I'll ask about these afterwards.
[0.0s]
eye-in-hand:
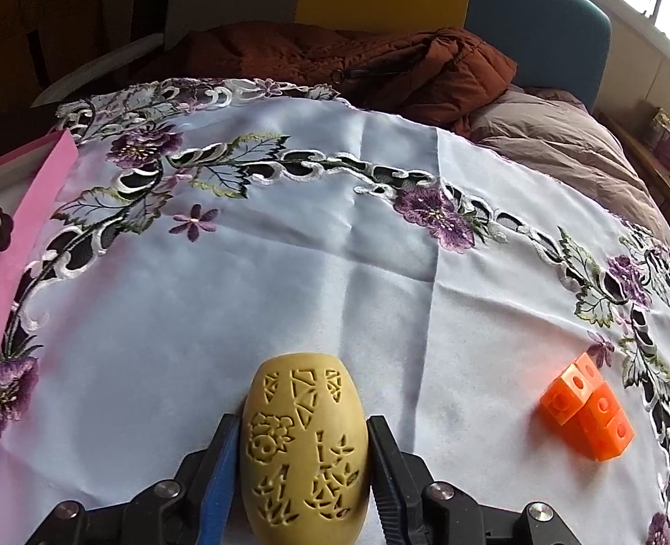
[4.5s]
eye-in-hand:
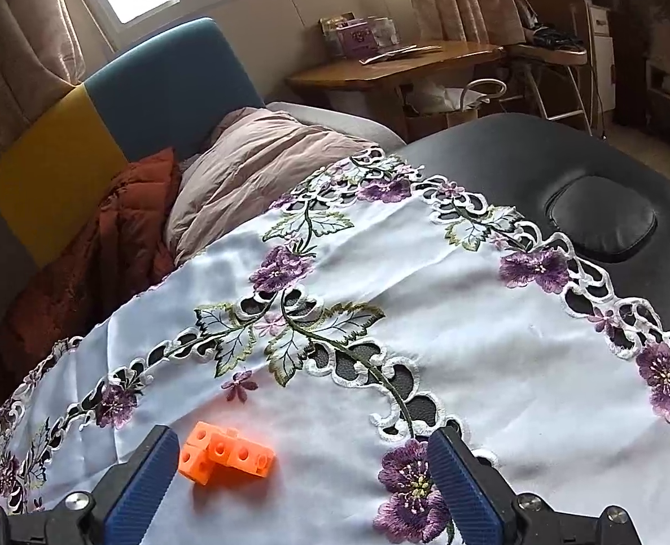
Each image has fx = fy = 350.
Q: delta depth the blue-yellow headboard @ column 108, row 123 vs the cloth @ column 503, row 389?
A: 49.2 centimetres.
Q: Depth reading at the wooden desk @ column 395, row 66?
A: 76.9 centimetres.
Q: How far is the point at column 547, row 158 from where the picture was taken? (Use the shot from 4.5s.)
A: 35.9 centimetres.
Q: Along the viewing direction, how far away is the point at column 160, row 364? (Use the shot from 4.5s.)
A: 28.6 centimetres.
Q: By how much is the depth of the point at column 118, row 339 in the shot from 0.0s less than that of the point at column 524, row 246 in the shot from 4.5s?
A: 13.6 centimetres.
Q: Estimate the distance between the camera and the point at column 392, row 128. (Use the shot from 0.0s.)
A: 30.1 centimetres.
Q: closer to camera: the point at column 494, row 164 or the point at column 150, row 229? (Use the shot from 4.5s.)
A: The point at column 494, row 164.
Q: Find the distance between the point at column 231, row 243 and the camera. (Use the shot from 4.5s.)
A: 39.1 centimetres.
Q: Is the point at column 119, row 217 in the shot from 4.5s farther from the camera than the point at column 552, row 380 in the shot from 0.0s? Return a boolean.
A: True
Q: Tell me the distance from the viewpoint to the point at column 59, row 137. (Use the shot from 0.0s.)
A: 20.8 centimetres.
